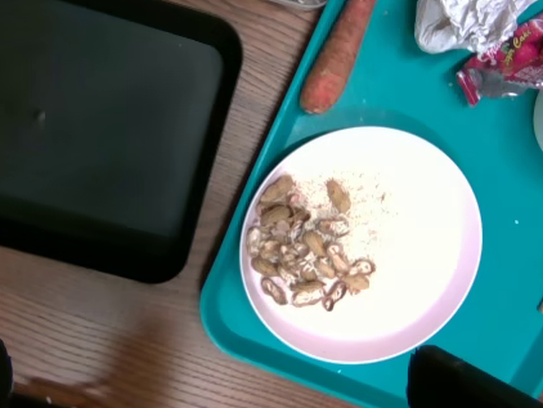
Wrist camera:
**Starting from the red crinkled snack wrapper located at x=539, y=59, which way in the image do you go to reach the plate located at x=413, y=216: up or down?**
down

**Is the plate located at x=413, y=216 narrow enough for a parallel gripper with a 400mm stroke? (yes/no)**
yes

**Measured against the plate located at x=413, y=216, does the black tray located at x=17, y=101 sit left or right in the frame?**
left

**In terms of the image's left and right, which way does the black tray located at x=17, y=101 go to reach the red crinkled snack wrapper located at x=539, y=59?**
right

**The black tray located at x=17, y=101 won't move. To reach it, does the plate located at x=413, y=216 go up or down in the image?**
up

